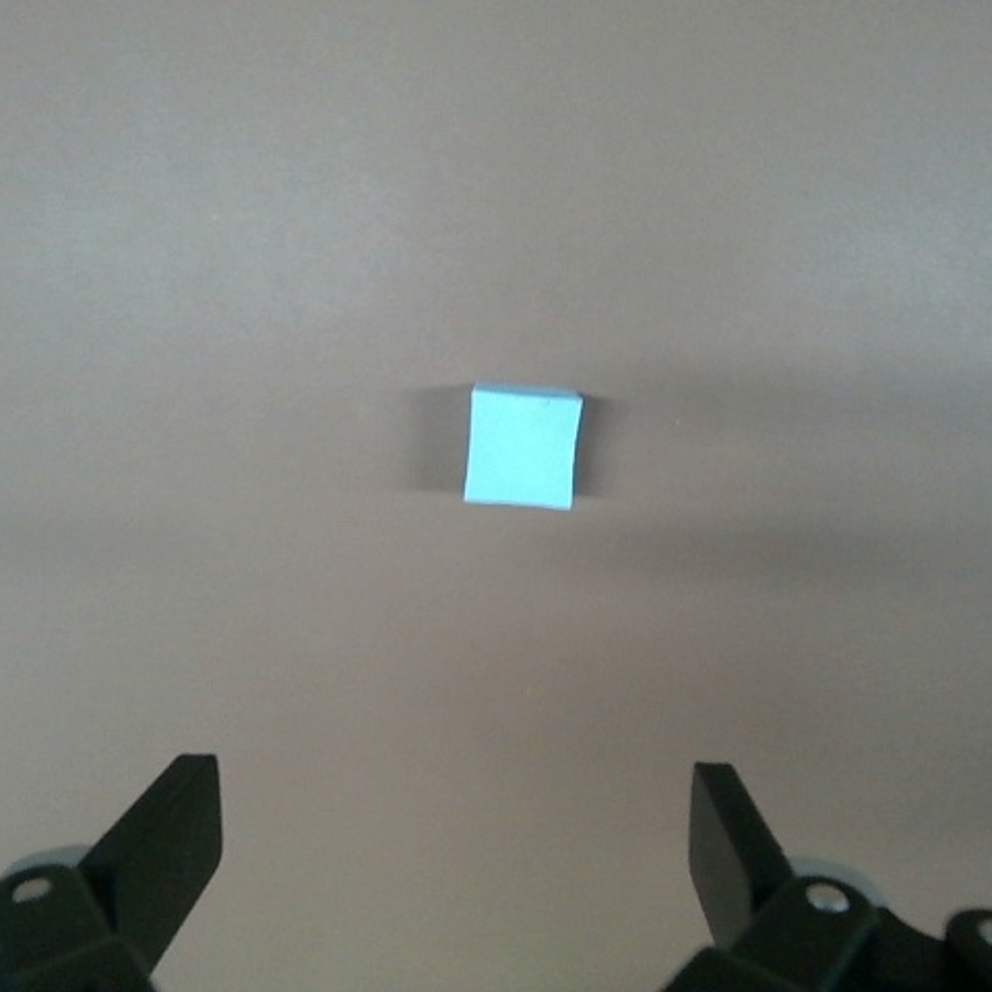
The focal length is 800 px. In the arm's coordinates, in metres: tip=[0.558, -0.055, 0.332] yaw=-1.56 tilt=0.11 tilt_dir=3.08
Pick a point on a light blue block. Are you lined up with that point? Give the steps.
Light blue block: pixel (525, 424)
Going straight down, the gripper lands at: (493, 500)
Error right in the picture ≈ 0.020 m
Error up in the picture ≈ 0.052 m
Picture right, in the arm's axes = (cos(yaw), sin(yaw)) = (cos(-1.56), sin(-1.56)) = (0.011, -1.000)
Picture up, in the arm's axes = (-sin(yaw), cos(yaw)) = (1.000, 0.011)
Move = error right · picture right + error up · picture up = 0.020 · (0.011, -1.000) + 0.052 · (1.000, 0.011) = (0.052, -0.019) m
New position = tip + move = (0.558, -0.055) + (0.052, -0.019) = (0.610, -0.074) m
Length of the move = √(0.052² + (-0.019)²) = 0.055 m
Lined up (within 0.02 m)? 0.055 ≥ 0.02, so no
